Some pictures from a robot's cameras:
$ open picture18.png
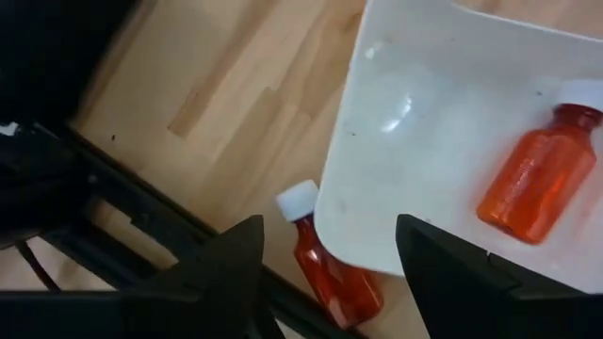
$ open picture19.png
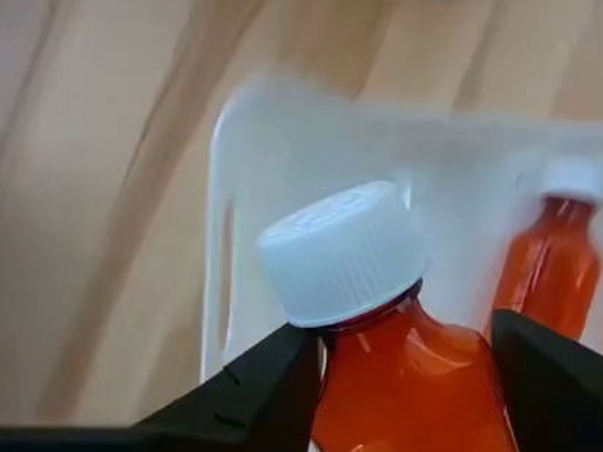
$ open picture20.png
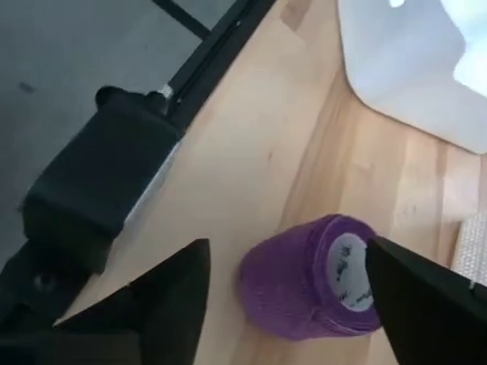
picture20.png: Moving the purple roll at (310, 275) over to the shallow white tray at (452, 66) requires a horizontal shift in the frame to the right.
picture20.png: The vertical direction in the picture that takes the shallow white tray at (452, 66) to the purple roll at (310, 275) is down.
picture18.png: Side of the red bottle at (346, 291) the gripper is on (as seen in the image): left
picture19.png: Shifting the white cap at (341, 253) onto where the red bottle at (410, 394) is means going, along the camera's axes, 13 millimeters right, 27 millimeters down and 3 millimeters forward.
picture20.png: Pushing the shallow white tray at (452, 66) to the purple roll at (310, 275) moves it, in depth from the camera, closer
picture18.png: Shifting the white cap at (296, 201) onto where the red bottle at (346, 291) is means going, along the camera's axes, 36 millimeters right, 65 millimeters down and 1 millimeter forward.
